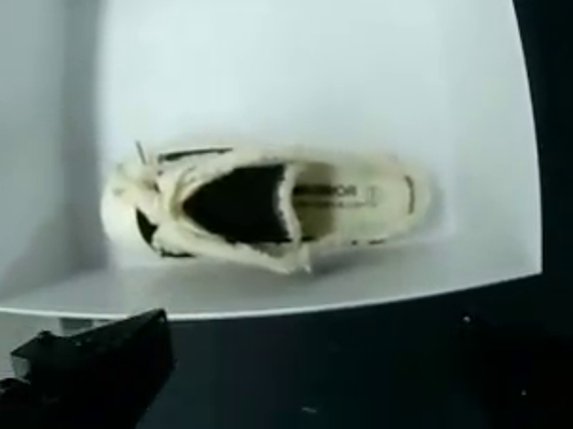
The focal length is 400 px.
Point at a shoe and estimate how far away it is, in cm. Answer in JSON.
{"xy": [265, 206], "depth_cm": 27.7}
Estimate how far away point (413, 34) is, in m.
0.341
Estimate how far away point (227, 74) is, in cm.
34.0
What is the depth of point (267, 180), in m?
0.276
